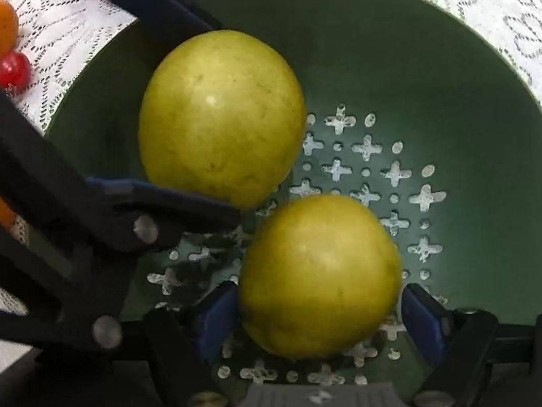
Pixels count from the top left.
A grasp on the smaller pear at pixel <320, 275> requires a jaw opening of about 5.5 cm.
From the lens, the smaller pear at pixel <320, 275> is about 11.6 cm away.
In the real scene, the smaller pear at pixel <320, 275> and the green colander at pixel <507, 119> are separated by 9.9 cm, point to point.
